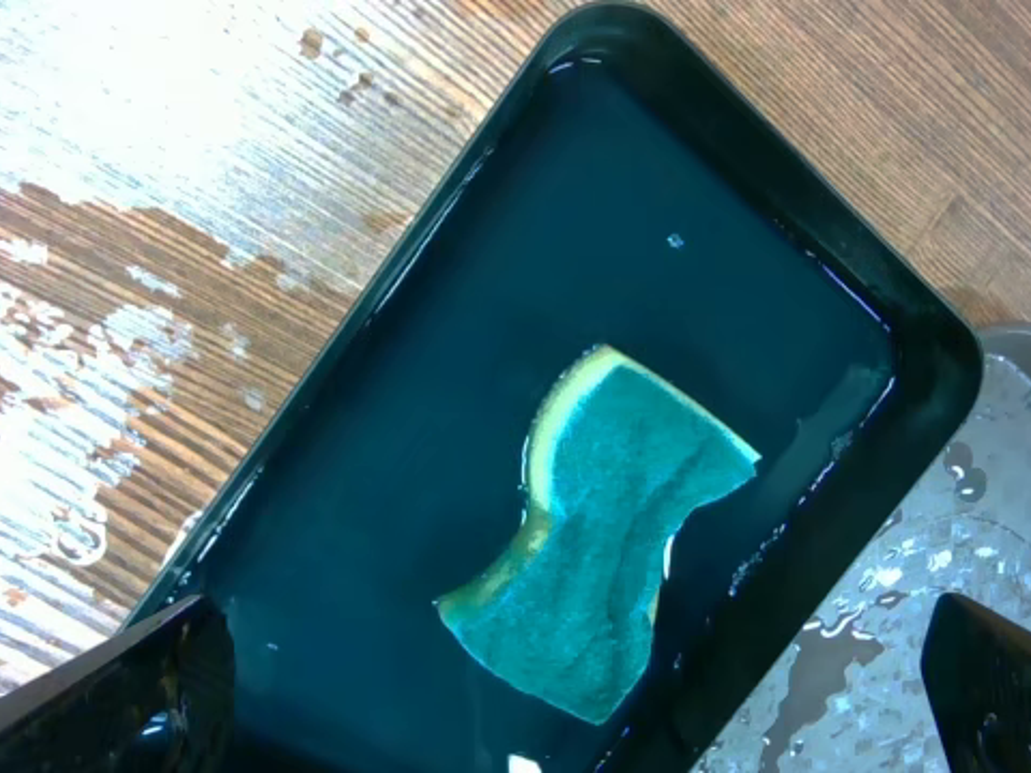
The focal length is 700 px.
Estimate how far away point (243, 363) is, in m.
0.219
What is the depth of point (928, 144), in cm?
25.8
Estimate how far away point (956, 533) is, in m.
0.300
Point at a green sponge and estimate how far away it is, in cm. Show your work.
Location: (632, 458)
Edges: (511, 683), (676, 388)
Apparent span = √((676 − 511)² + (683 − 388)²) = 338 px
True span ≈ 11.1 cm
Distance from the camera = focal length × true span / apparent span = 700 × 11.1 / 338 = 23.0 cm
